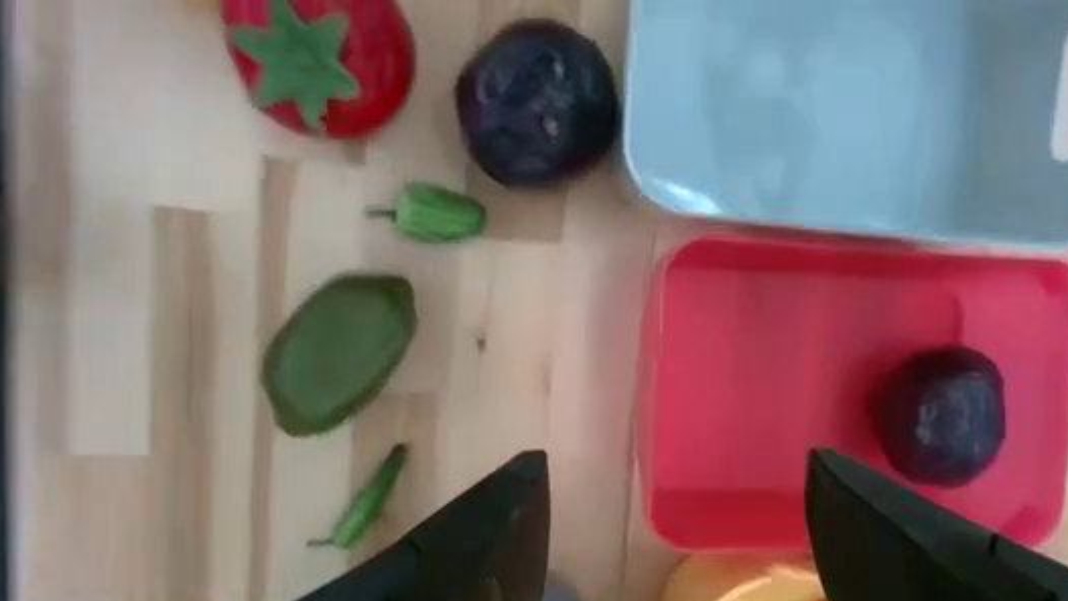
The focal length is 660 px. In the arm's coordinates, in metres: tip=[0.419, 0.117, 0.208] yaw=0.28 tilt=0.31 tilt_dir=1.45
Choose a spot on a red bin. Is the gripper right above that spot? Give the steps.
Red bin: pixel (772, 346)
Spot straight below the gripper: (586, 377)
Error right in the picture ≈ 0.092 m
Error up in the picture ≈ 0.015 m
Picture right, in the arm's axes = (cos(yaw), sin(yaw)) = (cos(0.28), sin(0.28)) = (0.961, 0.276)
Picture up, in the arm's axes = (-sin(yaw), cos(yaw)) = (-0.276, 0.961)
Move = error right · picture right + error up · picture up = 0.092 · (0.961, 0.276) + 0.015 · (-0.276, 0.961) = (0.084, 0.040) m
New position = tip + move = (0.419, 0.117) + (0.084, 0.040) = (0.503, 0.157) m
Length of the move = √(0.084² + 0.040²) = 0.093 m
Lined up (within 0.02 m)? 0.093 ≥ 0.02, so no
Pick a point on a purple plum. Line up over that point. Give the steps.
Purple plum: pixel (941, 413)
Spot straight below the gripper: (586, 377)
Error right in the picture ≈ 0.151 m
Error up in the picture ≈ -0.012 m
Picture right, in the arm's axes = (cos(yaw), sin(yaw)) = (cos(0.28), sin(0.28)) = (0.961, 0.276)
Picture up, in the arm's axes = (-sin(yaw), cos(yaw)) = (-0.276, 0.961)
Move = error right · picture right + error up · picture up = 0.151 · (0.961, 0.276) + (-0.012) · (-0.276, 0.961) = (0.148, 0.030) m
New position = tip + move = (0.419, 0.117) + (0.148, 0.030) = (0.567, 0.147) m
Length of the move = √(0.148² + 0.030²) = 0.151 m
Lined up before the move (within 0.02 m)? 0.151 ≥ 0.02, so no
